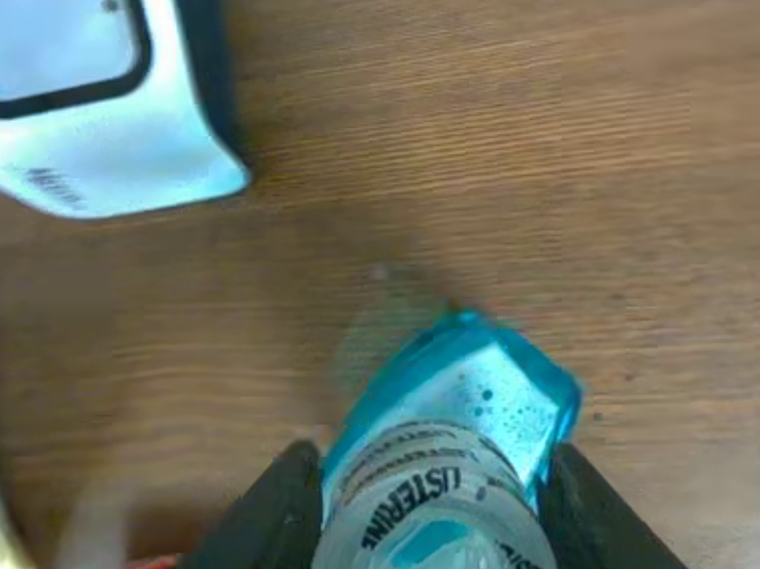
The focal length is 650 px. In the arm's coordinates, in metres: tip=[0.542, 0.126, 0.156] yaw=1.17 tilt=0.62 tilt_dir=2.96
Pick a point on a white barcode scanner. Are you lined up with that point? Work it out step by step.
White barcode scanner: at (65, 45)
Going straight down, the gripper lands at: (425, 477)
Offset right in the picture: about -0.142 m
Offset up in the picture: about 0.121 m
Picture right, in the arm's axes = (cos(yaw), sin(yaw)) = (cos(1.17), sin(1.17)) = (0.390, 0.921)
Picture up, in the arm's axes = (-sin(yaw), cos(yaw)) = (-0.921, 0.390)
Move = offset right * picture right + offset up * picture up = -0.142 * (0.390, 0.921) + 0.121 * (-0.921, 0.390) = (-0.167, -0.084) m
Goal = tip + move = (0.542, 0.126) + (-0.167, -0.084) = (0.375, 0.042) m
Length of the move = sqrt((-0.167)^2 + (-0.084)^2) = 0.187 m
Lined up (within 0.02 m)? 0.187 >= 0.02, so no
